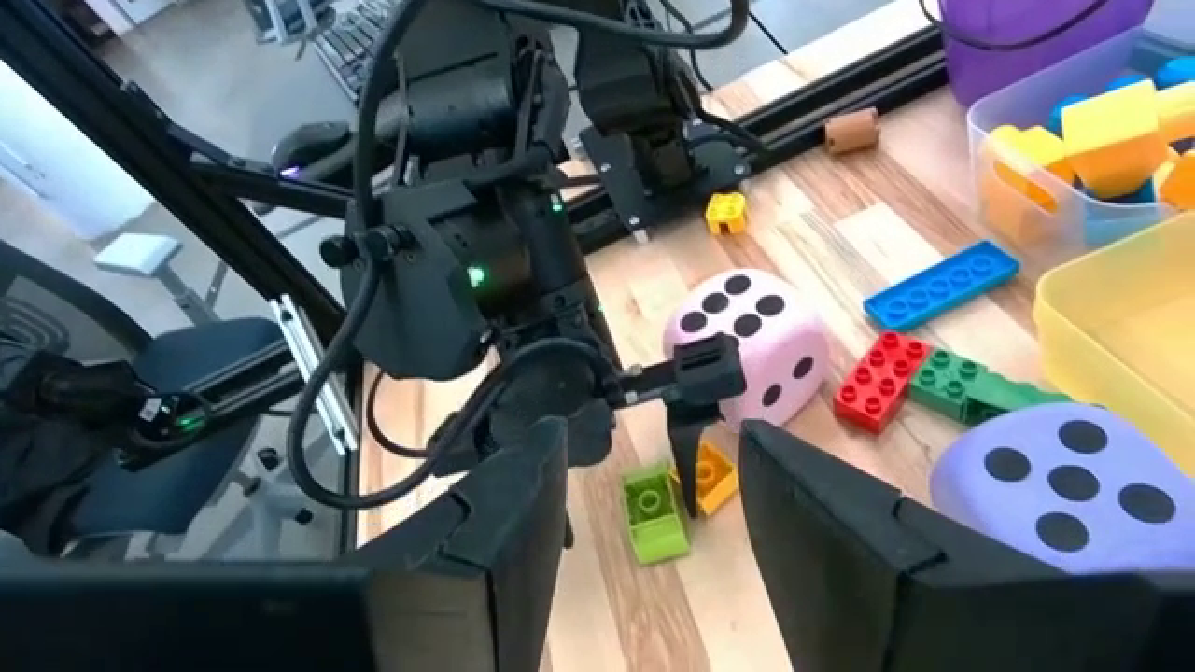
Q: What is the maximum extent of the green block at pixel 648,495 in inches? Digits only.
A: 2.2
Q: Before I do anything, I need to know how wide the green block at pixel 648,495 is. I need it in inches. Digits only.
A: 1.4
